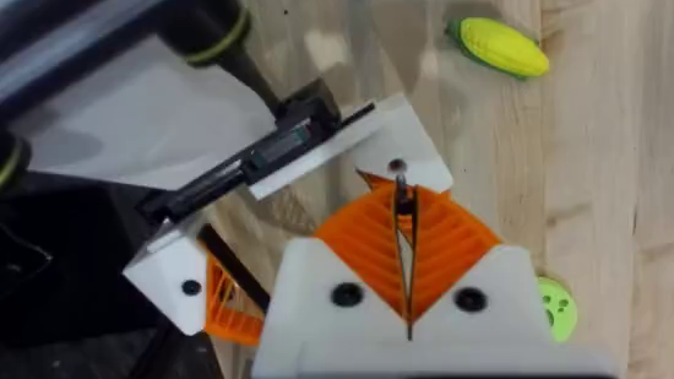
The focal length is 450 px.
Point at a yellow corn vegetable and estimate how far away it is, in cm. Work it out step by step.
Location: (494, 43)
Endpoints: (447, 25), (548, 66)
Apparent size = √((548 - 447)² + (66 - 25)²) = 109 px
Physical size ≈ 9.0 cm
Depth = focal length × physical size / apparent size = 450 × 9.0 / 109 = 37.2 cm
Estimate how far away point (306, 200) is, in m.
0.42
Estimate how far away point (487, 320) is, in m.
0.13
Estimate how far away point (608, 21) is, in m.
0.38
